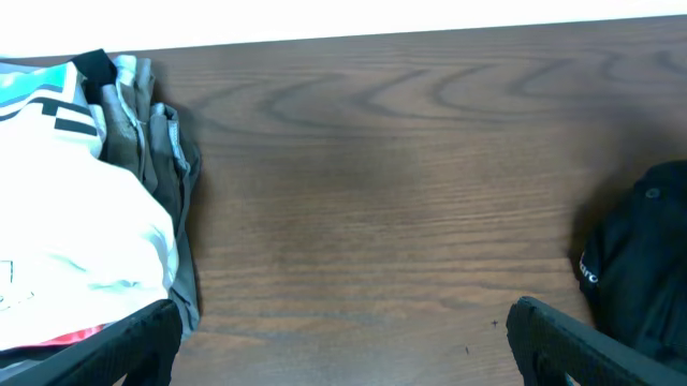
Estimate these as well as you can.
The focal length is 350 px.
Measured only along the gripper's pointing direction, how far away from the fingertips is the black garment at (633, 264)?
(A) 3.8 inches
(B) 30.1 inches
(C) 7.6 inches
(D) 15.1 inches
C
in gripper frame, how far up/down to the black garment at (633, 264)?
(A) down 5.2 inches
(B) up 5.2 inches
A
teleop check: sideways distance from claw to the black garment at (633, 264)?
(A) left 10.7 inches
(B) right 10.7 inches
B
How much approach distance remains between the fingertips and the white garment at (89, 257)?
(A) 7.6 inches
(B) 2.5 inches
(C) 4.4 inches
C
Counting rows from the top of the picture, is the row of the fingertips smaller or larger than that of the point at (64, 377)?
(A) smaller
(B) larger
A
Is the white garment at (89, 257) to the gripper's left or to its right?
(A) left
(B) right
A
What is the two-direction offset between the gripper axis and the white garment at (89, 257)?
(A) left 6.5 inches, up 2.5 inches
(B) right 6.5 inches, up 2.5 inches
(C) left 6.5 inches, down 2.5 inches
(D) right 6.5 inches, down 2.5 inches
C
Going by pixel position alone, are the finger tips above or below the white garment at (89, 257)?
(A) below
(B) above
A
